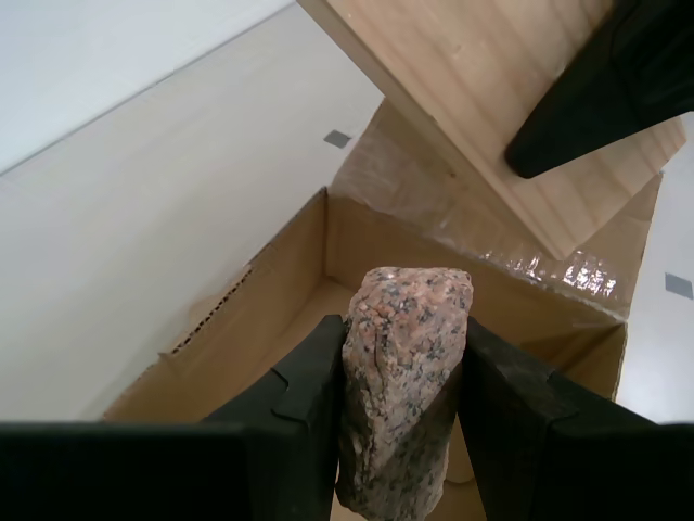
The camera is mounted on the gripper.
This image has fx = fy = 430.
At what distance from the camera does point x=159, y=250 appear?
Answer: About 360 millimetres.
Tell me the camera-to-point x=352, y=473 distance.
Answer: About 83 millimetres.
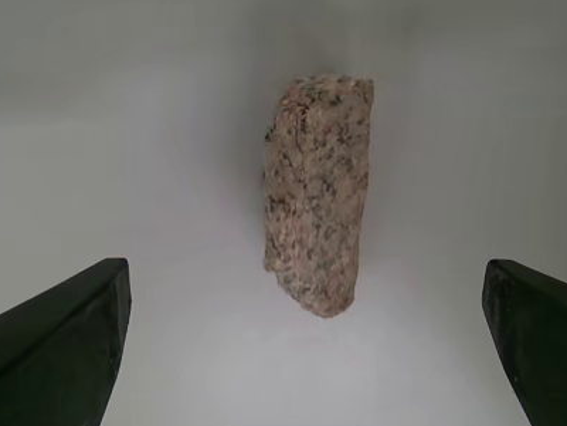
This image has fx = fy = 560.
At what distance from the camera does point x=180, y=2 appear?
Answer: About 147 millimetres.
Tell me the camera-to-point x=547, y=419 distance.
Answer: About 91 millimetres.
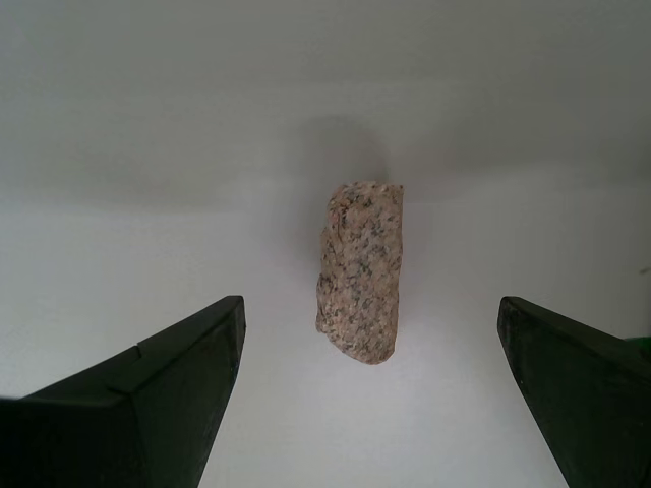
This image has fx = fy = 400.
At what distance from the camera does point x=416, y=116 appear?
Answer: About 144 millimetres.
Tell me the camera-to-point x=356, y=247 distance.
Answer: About 121 millimetres.
